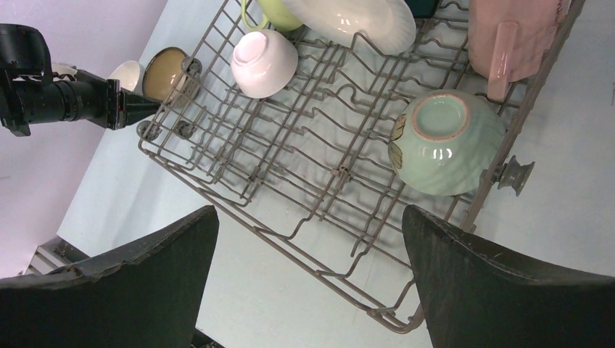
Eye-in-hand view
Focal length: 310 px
Is the separation between the pale green bowl at pixel (446, 141) and the camera under 0.2 meters? Write 1 for yes and 0 for no.

0

Of the spot at (379, 122) and the white bowl at pixel (262, 64), which one is farther from the camera? Tell me briefly.

The white bowl at pixel (262, 64), it's more distant.

Quick one: depth of the spot at (582, 259) (meters)? Tell me briefly.

Roughly 0.268 meters.

What's the z-distance of the spot at (442, 159) from the camera (meters)? Tell me briefly.

Maybe 0.293 meters.

how about the spot at (506, 92), is it farther than 0.66 meters from the camera
Write 1 for yes and 0 for no.

0

Camera distance of the spot at (106, 187) (meters)? Tell me briefly.

Looks like 0.636 meters.

